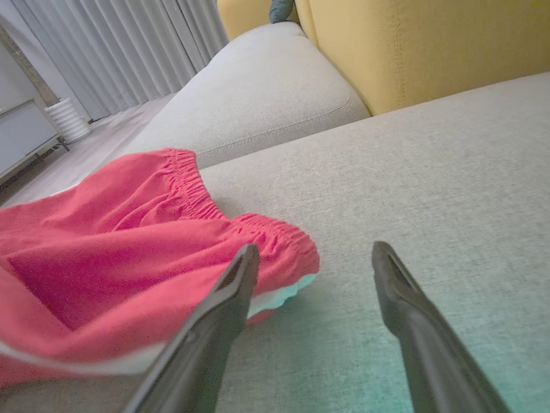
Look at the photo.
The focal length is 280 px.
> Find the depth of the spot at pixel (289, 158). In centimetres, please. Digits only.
29.7
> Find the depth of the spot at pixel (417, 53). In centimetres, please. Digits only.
39.5
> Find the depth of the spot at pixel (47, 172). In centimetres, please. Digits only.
246.9
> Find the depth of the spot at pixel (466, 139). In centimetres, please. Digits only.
21.4
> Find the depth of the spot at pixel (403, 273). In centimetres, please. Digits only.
8.3
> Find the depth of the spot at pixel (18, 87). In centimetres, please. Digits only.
292.0
